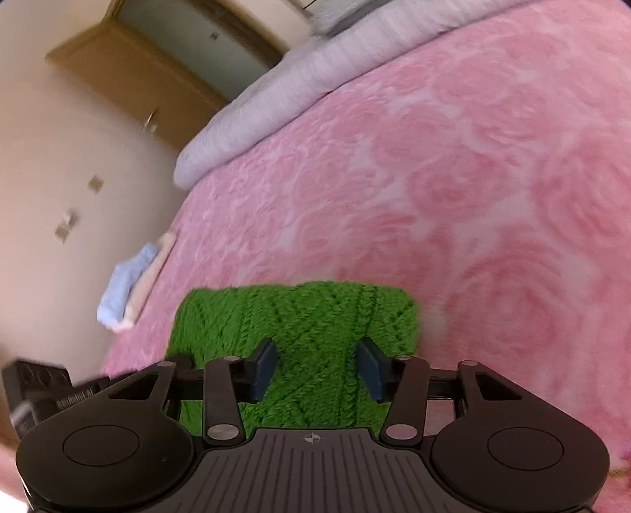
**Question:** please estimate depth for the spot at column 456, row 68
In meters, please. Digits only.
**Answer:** 0.332

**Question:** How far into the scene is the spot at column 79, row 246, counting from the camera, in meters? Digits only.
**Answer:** 1.301

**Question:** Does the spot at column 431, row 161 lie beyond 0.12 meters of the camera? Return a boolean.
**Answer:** true

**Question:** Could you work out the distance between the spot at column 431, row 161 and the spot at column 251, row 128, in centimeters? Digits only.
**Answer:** 57.9

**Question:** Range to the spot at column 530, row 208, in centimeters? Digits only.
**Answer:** 17.3

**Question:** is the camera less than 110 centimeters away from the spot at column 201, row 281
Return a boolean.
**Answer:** true

